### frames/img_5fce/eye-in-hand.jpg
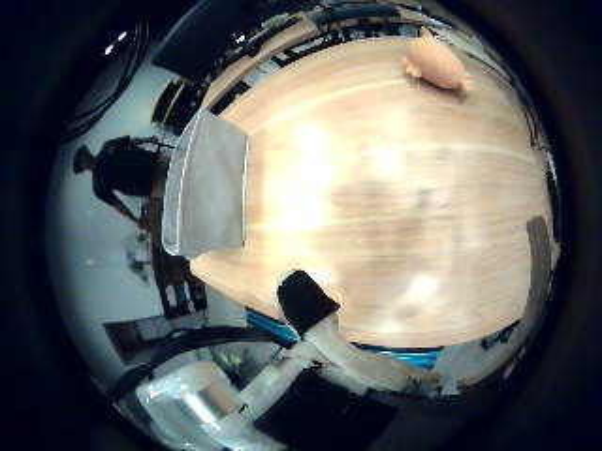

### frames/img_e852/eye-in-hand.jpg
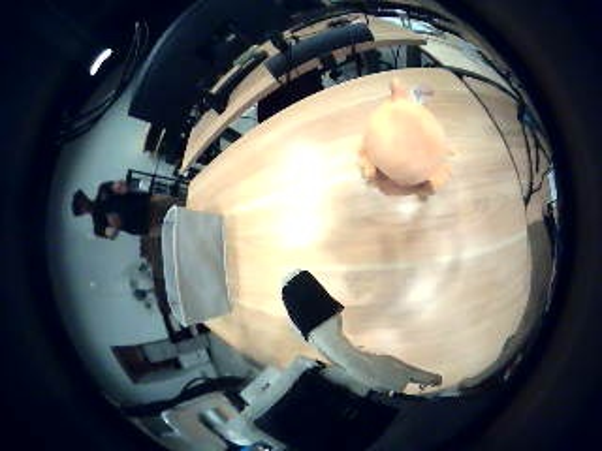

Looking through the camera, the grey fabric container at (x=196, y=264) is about 32 cm away.
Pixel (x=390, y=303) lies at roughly 18 cm from the camera.
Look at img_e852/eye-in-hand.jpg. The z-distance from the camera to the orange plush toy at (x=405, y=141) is 12 cm.
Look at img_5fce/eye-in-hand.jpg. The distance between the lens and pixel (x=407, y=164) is 17 cm.
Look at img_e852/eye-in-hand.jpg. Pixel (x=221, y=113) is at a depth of 44 cm.
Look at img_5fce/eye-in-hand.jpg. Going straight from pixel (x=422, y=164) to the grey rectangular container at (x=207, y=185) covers 39 cm.
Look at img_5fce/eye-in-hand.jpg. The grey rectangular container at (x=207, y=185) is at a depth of 26 cm.
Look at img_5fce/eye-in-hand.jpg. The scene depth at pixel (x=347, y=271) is 21 cm.
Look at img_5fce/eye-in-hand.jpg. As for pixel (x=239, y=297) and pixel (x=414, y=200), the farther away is pixel (x=239, y=297).
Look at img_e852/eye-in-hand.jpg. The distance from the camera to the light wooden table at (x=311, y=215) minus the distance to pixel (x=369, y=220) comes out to 6 cm.
